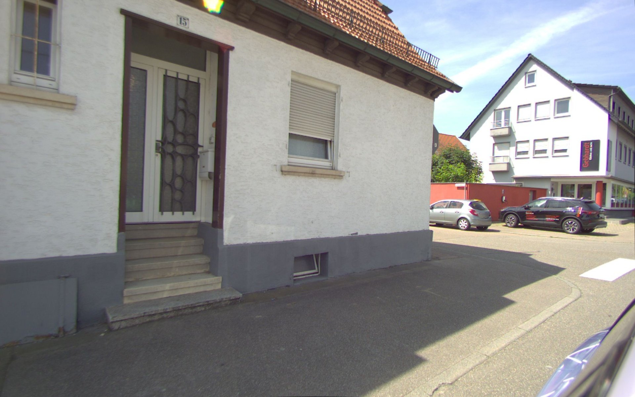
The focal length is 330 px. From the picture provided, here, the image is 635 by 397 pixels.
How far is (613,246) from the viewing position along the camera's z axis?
10.2 meters

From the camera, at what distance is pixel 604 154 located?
21908 mm

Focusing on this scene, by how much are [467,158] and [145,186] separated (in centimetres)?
2327

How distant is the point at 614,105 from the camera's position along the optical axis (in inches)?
927

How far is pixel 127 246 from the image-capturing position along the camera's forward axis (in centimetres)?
399

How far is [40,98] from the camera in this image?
10.00 ft

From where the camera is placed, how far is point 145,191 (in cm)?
433

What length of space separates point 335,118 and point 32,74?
153 inches

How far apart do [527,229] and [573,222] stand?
74.4 inches

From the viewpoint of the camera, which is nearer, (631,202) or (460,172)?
(460,172)

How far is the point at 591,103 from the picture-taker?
22487 mm

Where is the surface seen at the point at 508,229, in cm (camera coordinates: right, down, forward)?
(947, 163, 1592)

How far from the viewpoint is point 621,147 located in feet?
80.4

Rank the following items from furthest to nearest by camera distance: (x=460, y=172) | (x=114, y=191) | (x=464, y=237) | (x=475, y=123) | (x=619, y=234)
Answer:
(x=475, y=123)
(x=460, y=172)
(x=619, y=234)
(x=464, y=237)
(x=114, y=191)

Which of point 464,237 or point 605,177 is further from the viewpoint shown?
point 605,177

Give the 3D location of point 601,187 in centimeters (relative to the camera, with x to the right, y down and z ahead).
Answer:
(1941, -49, 2208)

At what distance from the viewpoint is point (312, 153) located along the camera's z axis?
5574mm

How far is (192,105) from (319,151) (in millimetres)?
2124

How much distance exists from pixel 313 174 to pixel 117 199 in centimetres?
267

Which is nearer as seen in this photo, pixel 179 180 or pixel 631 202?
pixel 179 180

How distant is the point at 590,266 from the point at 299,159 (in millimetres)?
6993

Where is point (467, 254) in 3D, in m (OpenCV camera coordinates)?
(3.95, 1.47, 8.42)

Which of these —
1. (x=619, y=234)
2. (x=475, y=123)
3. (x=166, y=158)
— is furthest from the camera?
(x=475, y=123)
